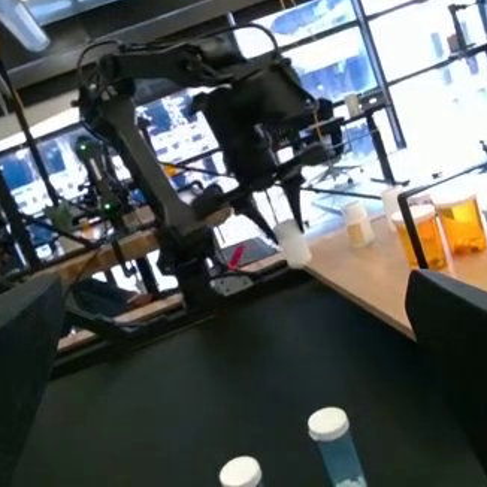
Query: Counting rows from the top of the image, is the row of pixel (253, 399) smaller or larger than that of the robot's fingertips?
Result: larger
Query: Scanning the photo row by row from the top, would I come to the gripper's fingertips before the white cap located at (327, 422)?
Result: yes
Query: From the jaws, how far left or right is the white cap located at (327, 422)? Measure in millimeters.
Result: 75 mm right
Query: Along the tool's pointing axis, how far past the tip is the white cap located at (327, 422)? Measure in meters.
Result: 0.162 m
